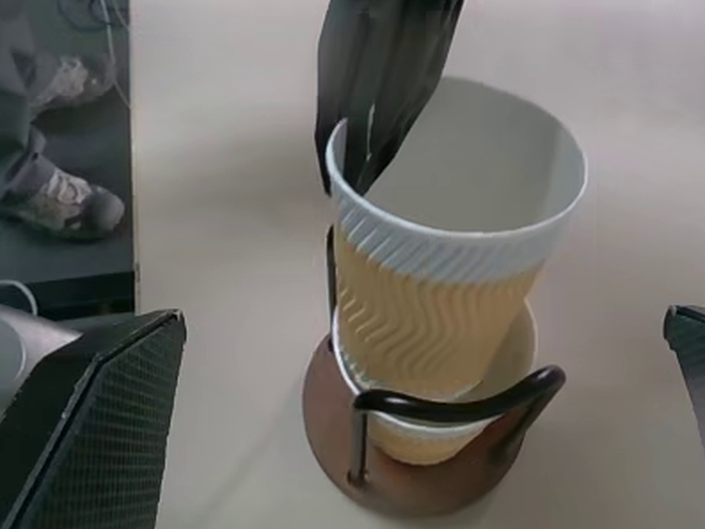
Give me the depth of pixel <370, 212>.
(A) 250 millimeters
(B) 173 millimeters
B
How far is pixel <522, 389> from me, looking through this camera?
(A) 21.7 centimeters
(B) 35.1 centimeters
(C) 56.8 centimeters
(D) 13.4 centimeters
A
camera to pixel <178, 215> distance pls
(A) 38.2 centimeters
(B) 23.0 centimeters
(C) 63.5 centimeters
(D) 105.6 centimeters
A
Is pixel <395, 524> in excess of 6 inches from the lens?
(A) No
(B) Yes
B
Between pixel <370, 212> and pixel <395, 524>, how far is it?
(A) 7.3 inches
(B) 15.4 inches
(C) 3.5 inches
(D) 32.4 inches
A
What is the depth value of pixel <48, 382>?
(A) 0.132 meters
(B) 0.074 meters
B
